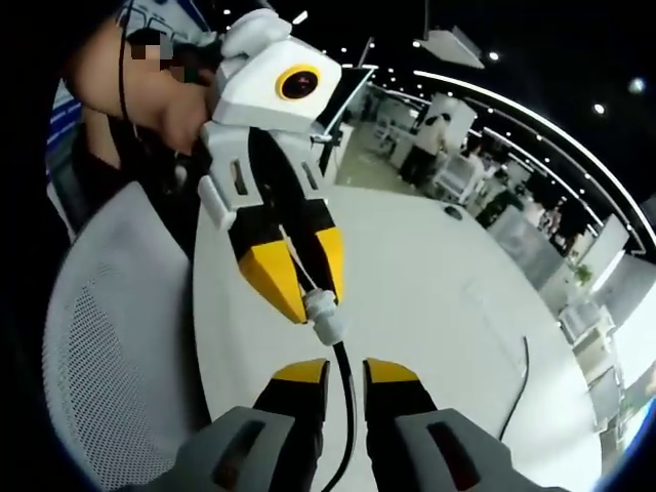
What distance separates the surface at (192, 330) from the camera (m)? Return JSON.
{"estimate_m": 0.23}
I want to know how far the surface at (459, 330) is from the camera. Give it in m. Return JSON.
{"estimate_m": 0.37}
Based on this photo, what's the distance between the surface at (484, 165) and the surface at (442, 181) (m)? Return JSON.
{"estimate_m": 0.97}
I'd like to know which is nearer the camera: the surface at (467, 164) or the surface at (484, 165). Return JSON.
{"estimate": "surface at (467, 164)"}
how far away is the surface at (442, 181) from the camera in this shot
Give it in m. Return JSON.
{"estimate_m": 2.45}
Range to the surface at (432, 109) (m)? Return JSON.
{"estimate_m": 3.96}
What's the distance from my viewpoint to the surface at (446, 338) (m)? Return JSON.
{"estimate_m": 0.35}
